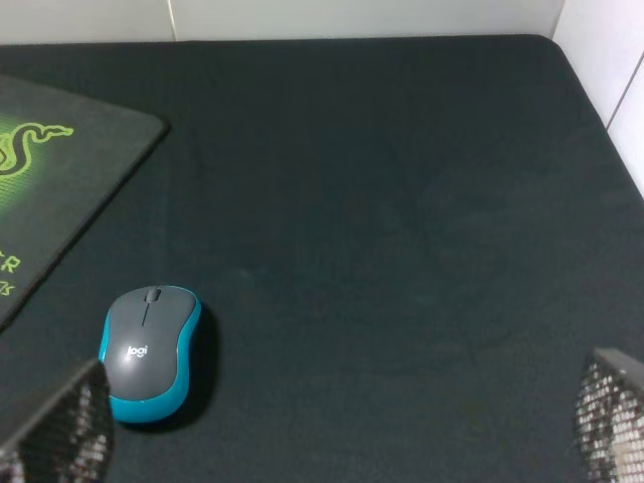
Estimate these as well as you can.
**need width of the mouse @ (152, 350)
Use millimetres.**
That'd be about 55 millimetres.

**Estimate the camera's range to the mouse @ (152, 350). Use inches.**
It's roughly 14.4 inches from the lens.

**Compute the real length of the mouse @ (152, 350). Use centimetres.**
Probably 8.8 centimetres.

